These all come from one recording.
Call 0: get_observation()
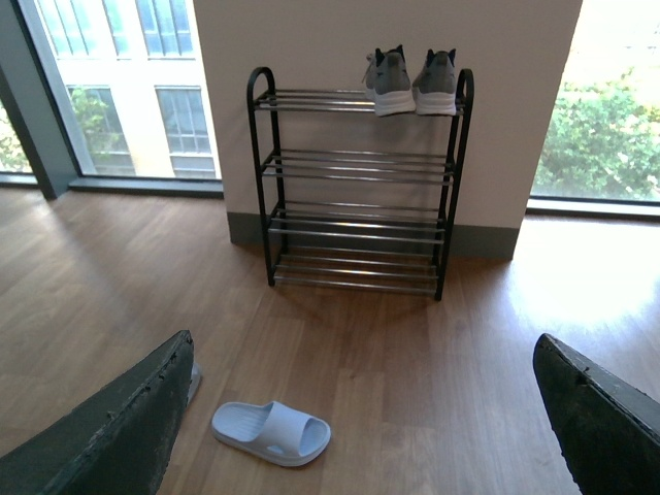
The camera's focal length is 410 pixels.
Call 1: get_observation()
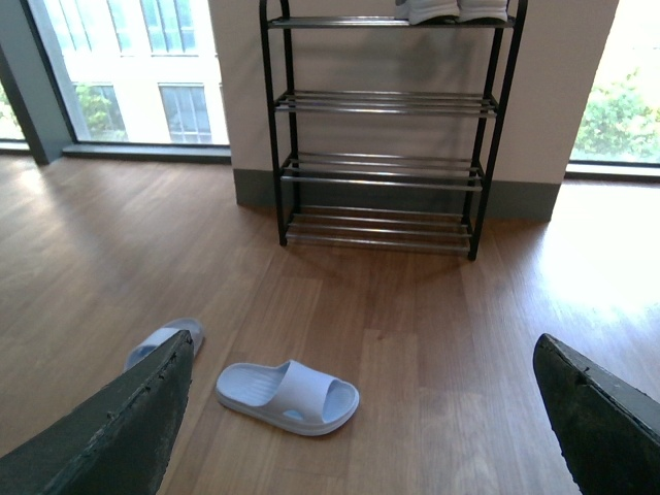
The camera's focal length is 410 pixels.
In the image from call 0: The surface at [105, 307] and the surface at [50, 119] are 97 centimeters apart.
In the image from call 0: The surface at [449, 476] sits 69 centimeters from the camera.
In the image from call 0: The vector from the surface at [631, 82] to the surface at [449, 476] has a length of 129 centimeters.
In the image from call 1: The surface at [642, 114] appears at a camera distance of 144 centimeters.
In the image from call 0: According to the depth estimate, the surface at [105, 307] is 105 centimeters from the camera.
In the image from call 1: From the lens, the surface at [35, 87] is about 158 centimeters away.
